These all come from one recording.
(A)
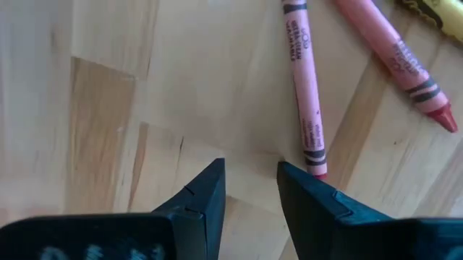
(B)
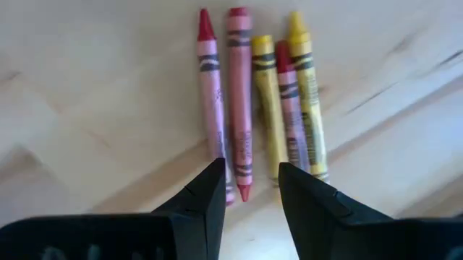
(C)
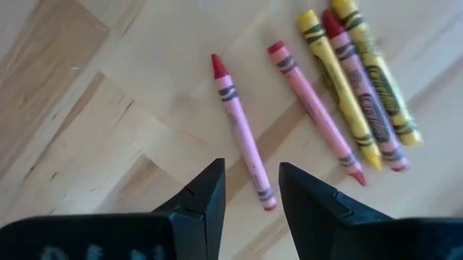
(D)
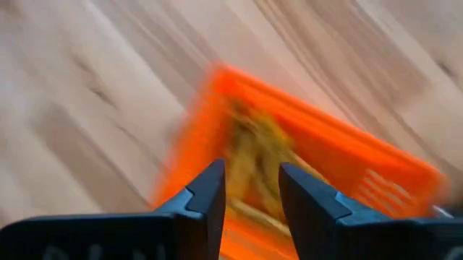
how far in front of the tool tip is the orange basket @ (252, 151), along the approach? 0.074 meters.
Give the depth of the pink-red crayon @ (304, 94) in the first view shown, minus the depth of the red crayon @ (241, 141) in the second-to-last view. -0.040 meters.
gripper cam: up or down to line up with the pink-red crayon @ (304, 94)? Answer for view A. Up.
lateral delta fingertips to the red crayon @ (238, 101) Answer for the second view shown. 0.010 meters left.
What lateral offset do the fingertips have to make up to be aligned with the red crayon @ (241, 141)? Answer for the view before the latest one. 0.007 meters left.
